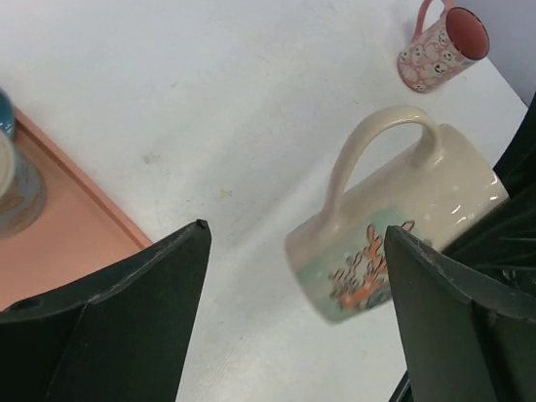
Question: Compute the depth of the shell mug at (437,188) in camera coordinates. A rough figure will do. Write numbers in words.
Answer: two hundred twenty-nine millimetres

Question: Align with the shell mug at (437,188): left or right?
Answer: right

Question: How far are the gripper fingertips from the tray at (81,233)? A rough figure will do. Write numbers in words.
Answer: three hundred thirty-six millimetres

